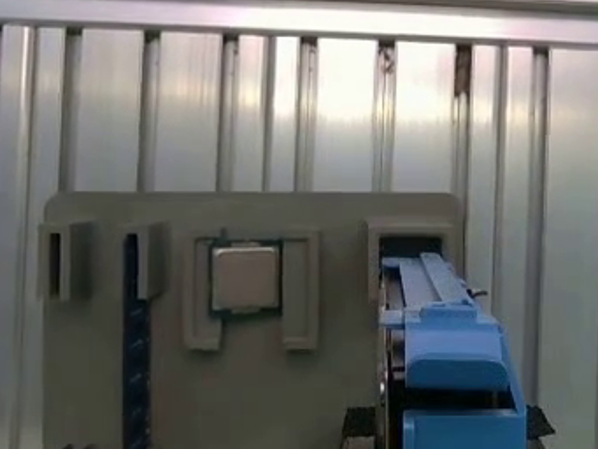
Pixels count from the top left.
Q: After a horizontal flip of the picture, which one should I tell a viewer is the rightmost, the small square processor chip near (244, 274) or the disk?
A: the small square processor chip
Q: In top-left-origin pixel coordinates, would checking whether the y of the grey fixture exceeds the y of the small square processor chip near (244, 274) return true?
A: yes
Q: Moving the disk which way, right or left, would make it less off-centre in the picture?
A: left
